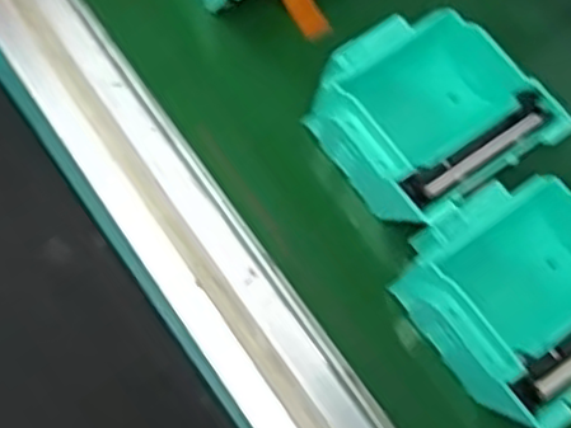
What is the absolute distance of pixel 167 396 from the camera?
31.7 centimetres

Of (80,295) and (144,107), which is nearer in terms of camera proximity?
(80,295)

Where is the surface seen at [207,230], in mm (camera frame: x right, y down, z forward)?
(-31, 7, 346)

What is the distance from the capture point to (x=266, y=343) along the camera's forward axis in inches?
13.20

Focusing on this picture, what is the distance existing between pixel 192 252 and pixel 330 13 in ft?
0.445

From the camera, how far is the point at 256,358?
332mm

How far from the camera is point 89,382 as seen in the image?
1.046ft

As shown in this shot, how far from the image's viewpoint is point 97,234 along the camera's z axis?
332 millimetres

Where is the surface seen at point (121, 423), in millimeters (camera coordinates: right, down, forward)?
(-60, 77, 315)

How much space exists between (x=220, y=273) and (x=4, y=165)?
0.321 feet

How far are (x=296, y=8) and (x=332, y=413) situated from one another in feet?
0.598

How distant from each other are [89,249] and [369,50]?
5.43 inches

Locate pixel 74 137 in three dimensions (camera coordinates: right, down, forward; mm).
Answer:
(-88, -32, 353)

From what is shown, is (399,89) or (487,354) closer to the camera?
(487,354)

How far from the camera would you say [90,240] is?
33.1 cm

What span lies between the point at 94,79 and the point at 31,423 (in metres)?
0.146

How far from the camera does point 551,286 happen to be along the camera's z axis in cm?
33.3

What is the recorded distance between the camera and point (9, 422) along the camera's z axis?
31.4 cm

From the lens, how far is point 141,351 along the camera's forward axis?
0.322 meters

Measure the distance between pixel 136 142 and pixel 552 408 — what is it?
189 millimetres

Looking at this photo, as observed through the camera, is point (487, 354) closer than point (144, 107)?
Yes
